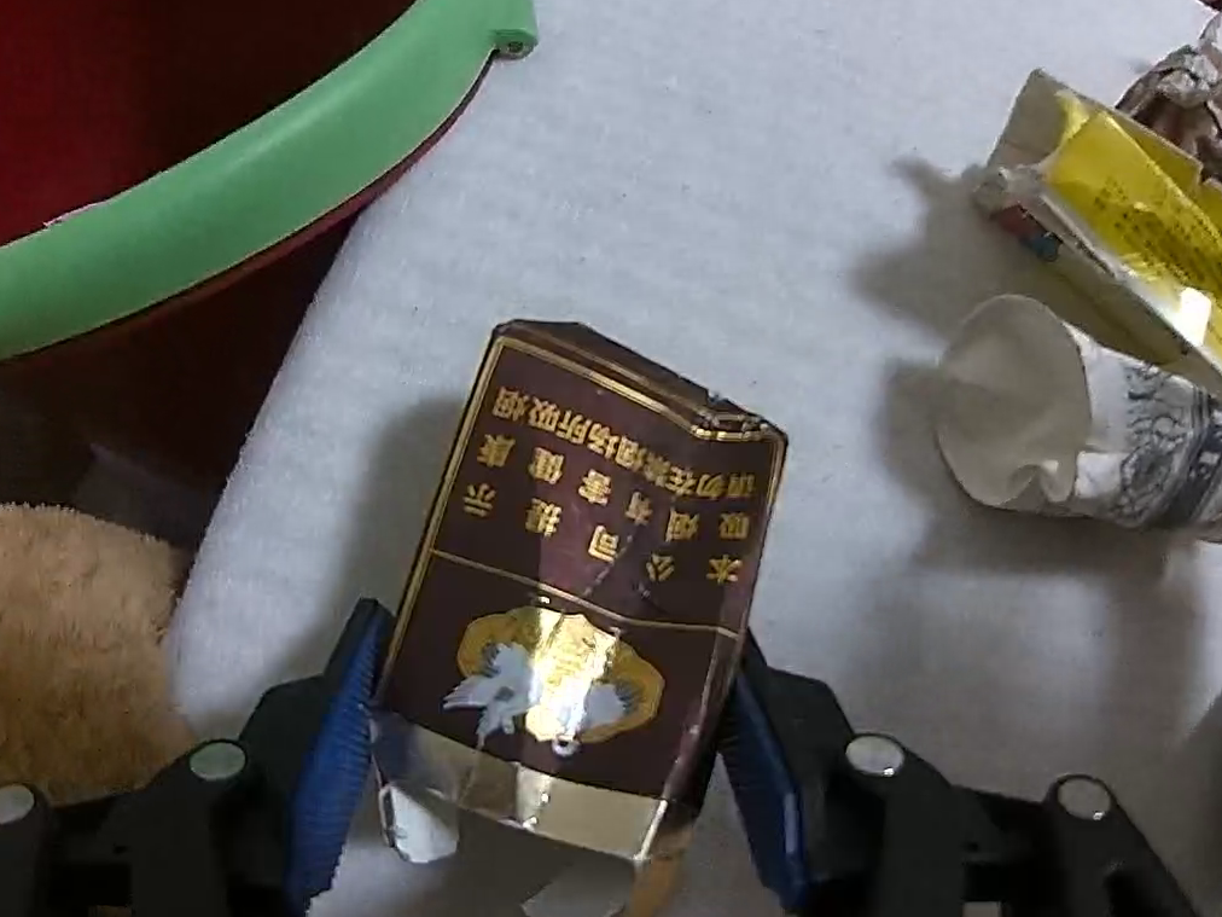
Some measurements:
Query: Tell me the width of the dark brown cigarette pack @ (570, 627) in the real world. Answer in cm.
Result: 4.7 centimetres
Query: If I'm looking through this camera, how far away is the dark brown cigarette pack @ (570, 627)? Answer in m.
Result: 0.100 metres
